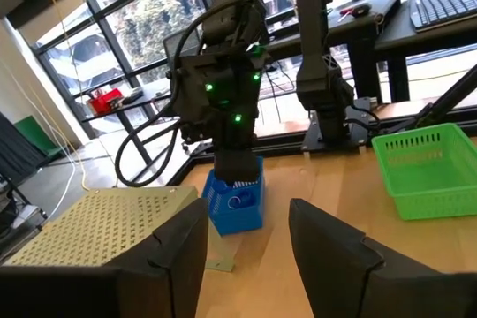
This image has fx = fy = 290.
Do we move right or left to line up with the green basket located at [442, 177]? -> Right
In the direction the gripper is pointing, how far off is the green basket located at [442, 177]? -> 29.4 cm
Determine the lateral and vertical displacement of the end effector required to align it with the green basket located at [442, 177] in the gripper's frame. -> Right: 31.8 cm; down: 11.0 cm
